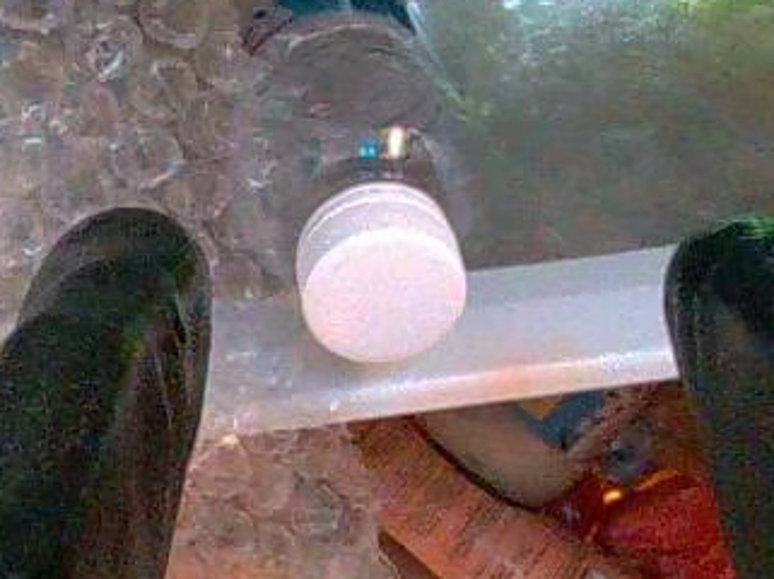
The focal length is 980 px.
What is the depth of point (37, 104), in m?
0.117
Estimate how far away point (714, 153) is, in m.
0.295
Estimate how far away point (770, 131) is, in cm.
30.4
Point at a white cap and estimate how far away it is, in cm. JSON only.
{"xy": [377, 261], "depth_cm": 16.8}
